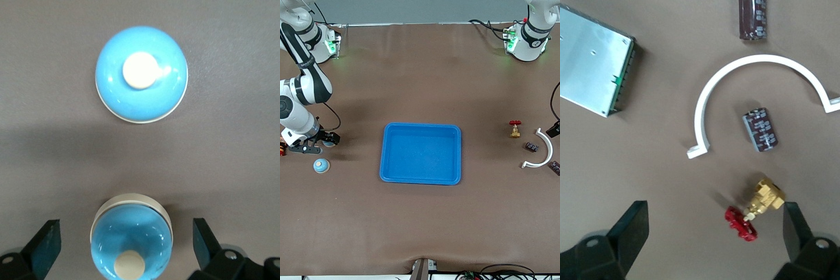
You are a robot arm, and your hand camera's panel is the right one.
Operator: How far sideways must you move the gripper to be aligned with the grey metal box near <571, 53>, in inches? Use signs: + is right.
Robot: -6.8
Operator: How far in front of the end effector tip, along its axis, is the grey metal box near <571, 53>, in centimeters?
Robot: 15.0
